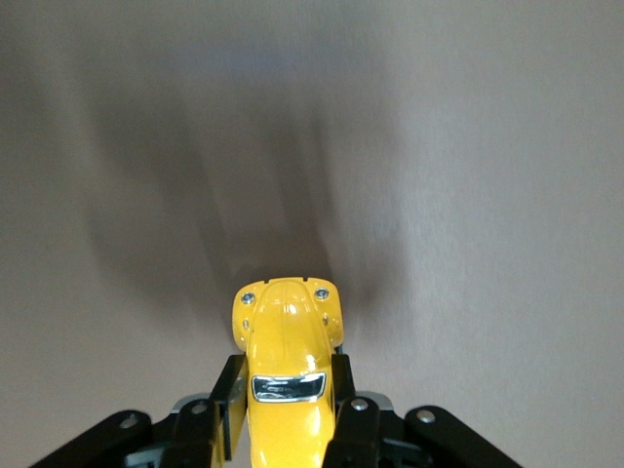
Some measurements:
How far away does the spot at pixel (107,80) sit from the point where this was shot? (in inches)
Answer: Maybe 6.4in.
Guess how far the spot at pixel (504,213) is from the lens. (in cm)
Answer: 16.5cm, roughly.
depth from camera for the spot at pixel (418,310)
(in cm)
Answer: Looks like 17.6cm.
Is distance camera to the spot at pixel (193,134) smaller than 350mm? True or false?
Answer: true
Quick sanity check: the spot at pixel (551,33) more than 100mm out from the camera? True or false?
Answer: true
